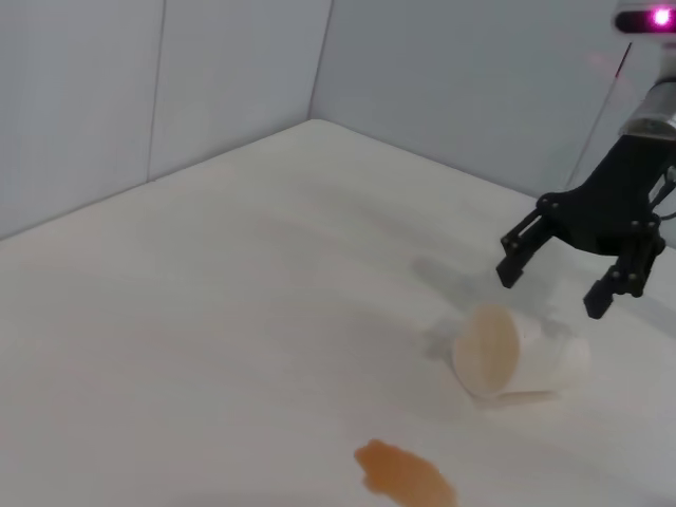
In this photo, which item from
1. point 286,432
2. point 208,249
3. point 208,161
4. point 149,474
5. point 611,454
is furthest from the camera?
point 208,161

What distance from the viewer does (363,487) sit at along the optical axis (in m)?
0.386

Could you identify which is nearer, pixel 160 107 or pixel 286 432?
pixel 286 432

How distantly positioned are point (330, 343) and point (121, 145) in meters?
0.273

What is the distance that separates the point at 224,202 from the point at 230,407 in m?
0.295

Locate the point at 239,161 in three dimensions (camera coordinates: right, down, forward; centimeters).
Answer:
(-10.9, -11.4, 76.7)

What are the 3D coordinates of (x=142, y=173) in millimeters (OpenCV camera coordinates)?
(-187, -82, 641)

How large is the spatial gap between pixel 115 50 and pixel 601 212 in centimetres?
40.6

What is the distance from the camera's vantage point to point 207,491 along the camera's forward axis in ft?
1.170

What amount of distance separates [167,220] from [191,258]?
0.066 meters

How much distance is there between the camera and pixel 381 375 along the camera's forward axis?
0.483 metres

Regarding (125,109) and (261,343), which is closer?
(261,343)

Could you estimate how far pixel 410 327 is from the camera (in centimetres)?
54.7

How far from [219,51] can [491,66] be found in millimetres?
369

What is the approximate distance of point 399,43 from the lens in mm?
878

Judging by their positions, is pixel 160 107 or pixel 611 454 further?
pixel 160 107

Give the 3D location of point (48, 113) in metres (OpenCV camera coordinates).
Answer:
(-0.216, -0.109, 0.497)

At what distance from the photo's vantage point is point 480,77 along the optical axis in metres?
0.857

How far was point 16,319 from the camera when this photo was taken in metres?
0.438

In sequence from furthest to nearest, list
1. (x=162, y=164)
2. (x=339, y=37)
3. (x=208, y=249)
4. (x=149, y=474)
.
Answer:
(x=339, y=37) > (x=162, y=164) > (x=208, y=249) > (x=149, y=474)

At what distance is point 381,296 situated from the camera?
0.581 m

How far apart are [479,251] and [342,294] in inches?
8.47

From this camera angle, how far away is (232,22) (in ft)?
2.225
